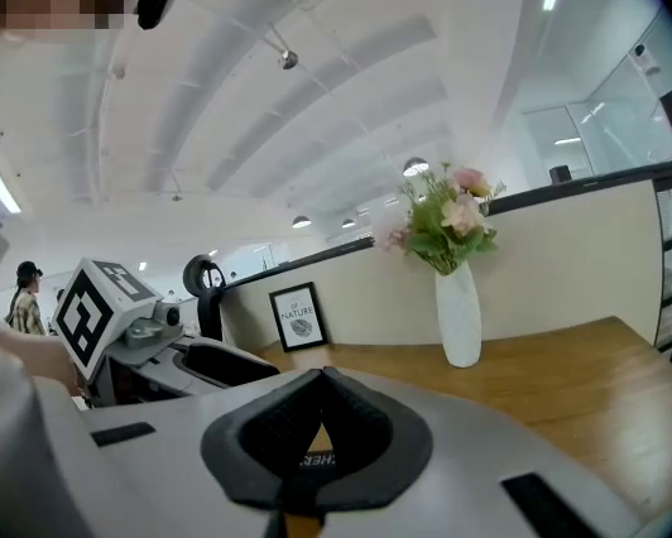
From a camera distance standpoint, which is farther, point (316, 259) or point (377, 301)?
point (316, 259)

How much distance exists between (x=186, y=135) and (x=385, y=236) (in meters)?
3.753

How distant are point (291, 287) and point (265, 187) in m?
4.978

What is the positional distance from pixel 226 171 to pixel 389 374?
15.852 ft

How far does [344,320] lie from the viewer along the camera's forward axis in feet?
1.814

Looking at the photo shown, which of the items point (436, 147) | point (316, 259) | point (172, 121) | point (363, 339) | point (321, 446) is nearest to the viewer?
point (321, 446)

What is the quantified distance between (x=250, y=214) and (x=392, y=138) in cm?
410.5

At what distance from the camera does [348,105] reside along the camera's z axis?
2.879m

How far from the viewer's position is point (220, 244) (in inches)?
169.93

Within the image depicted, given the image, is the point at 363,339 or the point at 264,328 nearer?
the point at 363,339

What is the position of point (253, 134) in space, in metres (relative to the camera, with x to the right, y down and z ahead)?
(-1.524, -2.552, 2.974)

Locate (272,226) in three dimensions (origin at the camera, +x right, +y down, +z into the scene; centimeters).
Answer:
(-185.7, -124.8, 532.3)

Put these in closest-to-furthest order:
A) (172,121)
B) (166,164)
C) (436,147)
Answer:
(172,121), (166,164), (436,147)

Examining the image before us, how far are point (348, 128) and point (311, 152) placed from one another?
38.20 inches

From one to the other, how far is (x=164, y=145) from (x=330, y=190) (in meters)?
4.224

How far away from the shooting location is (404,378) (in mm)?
322

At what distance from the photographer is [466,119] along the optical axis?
8.127 ft

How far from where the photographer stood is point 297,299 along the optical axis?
59.8cm

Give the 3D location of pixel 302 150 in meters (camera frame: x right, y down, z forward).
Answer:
(-0.714, -2.624, 3.800)

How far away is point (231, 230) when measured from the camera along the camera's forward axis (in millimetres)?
4514

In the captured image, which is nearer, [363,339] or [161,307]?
[161,307]

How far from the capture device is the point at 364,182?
17.764 feet

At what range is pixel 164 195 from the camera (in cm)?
322.6
